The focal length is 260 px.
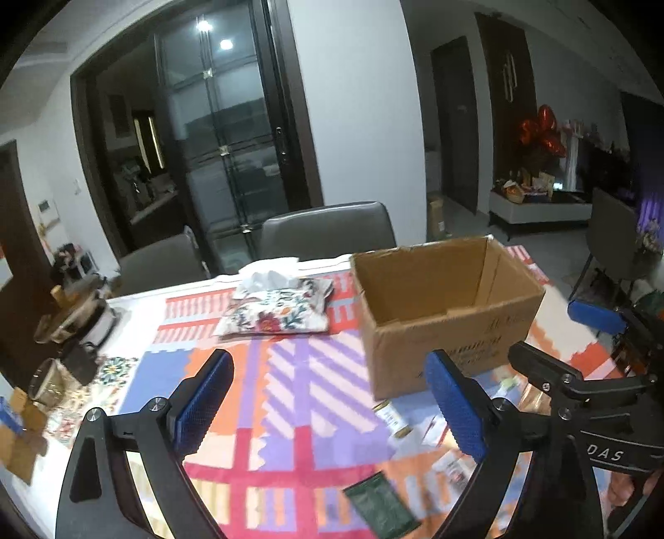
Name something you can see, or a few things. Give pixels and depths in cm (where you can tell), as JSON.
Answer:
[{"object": "cardboard box", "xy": [448, 315]}, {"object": "table", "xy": [266, 415], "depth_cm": 33.0}]

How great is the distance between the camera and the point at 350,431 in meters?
0.294

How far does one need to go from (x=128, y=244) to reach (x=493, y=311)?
84.75 inches

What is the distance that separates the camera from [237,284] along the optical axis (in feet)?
1.995

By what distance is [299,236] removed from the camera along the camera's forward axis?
0.706 metres

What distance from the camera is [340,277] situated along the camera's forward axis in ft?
1.870

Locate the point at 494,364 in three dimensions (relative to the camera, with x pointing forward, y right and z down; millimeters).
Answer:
(309, 247, 124)

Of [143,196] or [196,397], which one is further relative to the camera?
[143,196]

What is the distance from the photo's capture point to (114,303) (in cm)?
69.5

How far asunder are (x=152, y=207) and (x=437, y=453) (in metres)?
2.637

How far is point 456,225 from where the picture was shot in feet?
7.804

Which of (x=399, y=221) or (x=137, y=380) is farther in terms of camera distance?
(x=399, y=221)

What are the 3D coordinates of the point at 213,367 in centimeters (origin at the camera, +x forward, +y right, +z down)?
(9.9, -5.1, 3.7)

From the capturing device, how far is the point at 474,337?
0.257 meters

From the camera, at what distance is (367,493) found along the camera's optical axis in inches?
8.37

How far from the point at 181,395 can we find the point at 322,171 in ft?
4.392

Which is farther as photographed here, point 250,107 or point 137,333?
point 250,107

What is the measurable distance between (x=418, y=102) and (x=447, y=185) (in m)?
2.445
